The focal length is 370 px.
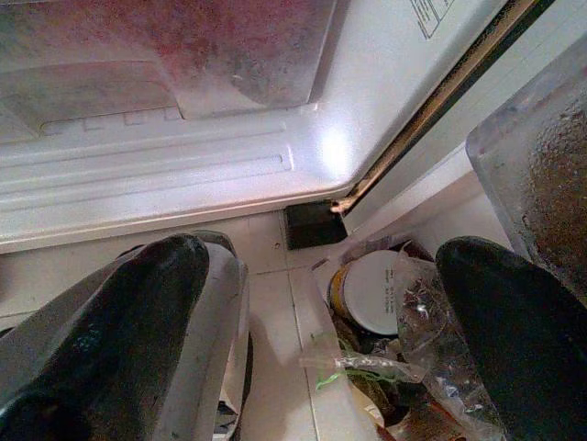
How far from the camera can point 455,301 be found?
9.6cm

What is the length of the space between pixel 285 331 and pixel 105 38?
16.82 inches

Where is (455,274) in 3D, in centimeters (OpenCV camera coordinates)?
(4.1, 1.5, 9.4)

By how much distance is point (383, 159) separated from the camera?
0.34 m

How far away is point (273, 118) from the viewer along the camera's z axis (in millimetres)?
509

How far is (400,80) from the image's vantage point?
0.26m

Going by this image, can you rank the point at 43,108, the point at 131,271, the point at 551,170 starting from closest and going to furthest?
1. the point at 131,271
2. the point at 551,170
3. the point at 43,108

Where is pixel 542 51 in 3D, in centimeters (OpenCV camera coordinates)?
(9.6, -6.3, 14.1)

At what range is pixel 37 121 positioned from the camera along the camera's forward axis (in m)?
0.44

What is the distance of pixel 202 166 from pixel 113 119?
0.12 meters

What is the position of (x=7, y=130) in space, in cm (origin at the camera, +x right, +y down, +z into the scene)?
(-34.7, -10.4, 44.6)

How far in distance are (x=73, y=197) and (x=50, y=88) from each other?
133 millimetres

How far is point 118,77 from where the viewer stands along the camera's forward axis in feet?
1.30

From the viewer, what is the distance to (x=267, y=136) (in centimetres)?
50.7

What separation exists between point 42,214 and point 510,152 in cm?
50.9

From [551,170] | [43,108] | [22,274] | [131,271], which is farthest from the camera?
[22,274]

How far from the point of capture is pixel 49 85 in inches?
15.31

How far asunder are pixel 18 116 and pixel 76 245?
0.616ft

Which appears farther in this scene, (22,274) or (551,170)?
(22,274)

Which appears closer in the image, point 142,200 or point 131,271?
point 131,271

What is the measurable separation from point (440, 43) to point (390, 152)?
0.401ft

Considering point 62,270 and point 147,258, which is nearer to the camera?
point 147,258

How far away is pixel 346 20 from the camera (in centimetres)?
30.6
